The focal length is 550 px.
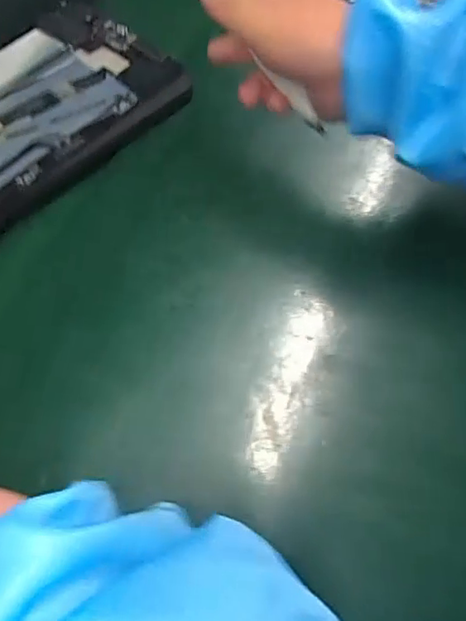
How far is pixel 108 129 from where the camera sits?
390 millimetres

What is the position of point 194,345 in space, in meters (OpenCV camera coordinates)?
(-0.027, 0.017, 0.362)

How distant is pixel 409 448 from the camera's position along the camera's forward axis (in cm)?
34.6

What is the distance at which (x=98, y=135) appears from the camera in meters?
0.388

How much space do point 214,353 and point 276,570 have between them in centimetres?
14.5

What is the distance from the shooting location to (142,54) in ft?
1.359

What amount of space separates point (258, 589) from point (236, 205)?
0.252 m

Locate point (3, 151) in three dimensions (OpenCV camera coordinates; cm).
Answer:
(-17.0, -12.0, 38.2)

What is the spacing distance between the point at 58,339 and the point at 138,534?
0.167 m

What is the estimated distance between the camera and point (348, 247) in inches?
16.07

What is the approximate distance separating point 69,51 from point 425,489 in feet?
1.331

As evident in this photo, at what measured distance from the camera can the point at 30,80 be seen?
1.341 ft

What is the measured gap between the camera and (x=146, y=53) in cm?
41.3

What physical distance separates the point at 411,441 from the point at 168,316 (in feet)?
0.542

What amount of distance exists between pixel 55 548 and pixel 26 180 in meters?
0.253

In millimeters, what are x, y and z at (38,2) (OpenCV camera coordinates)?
(-223, -353, 561)

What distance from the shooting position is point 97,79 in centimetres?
41.1

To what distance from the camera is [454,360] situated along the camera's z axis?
0.359m
